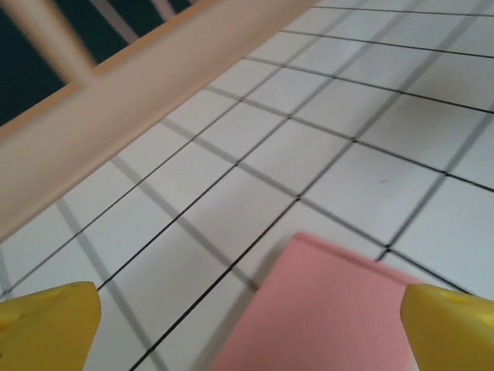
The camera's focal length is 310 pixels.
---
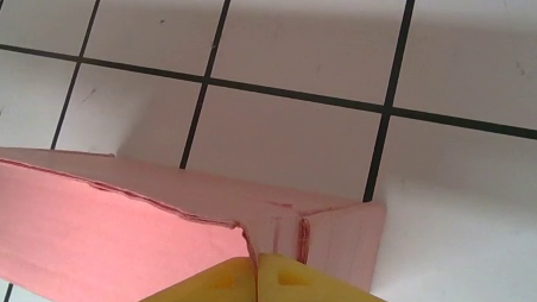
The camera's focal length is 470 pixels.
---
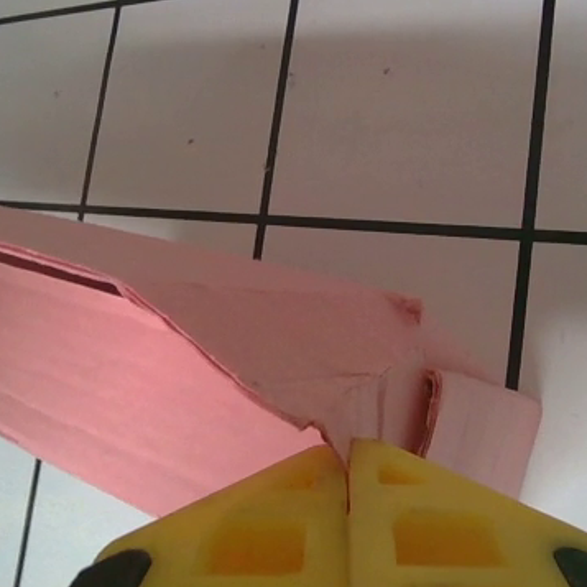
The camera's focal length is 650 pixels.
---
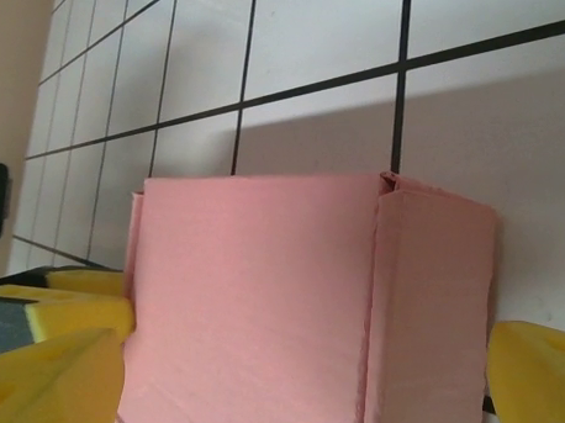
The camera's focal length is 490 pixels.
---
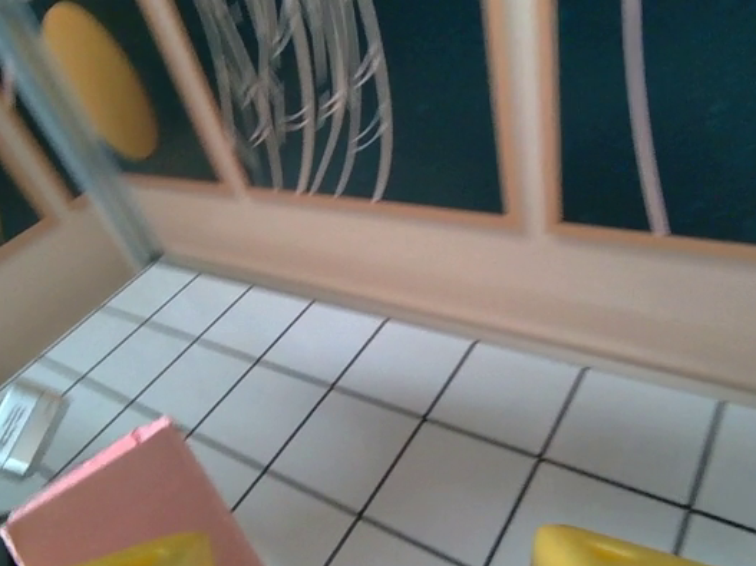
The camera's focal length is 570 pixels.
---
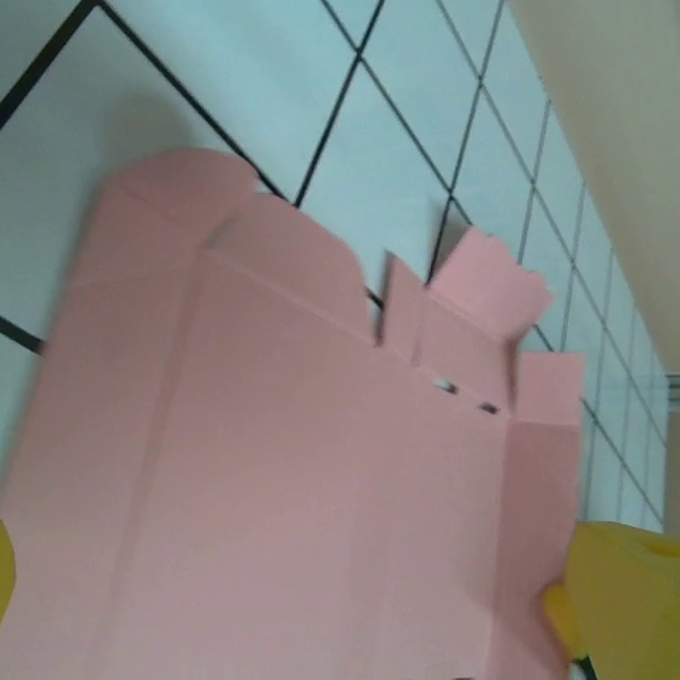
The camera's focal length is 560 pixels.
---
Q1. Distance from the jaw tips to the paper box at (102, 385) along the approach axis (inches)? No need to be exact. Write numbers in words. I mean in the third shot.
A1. two inches

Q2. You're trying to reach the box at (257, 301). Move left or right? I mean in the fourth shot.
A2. left

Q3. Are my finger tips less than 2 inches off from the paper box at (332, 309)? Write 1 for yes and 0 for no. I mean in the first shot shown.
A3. 0

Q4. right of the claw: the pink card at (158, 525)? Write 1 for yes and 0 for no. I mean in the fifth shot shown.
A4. 0

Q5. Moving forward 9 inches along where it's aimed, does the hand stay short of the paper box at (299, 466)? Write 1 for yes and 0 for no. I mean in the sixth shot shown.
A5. 0

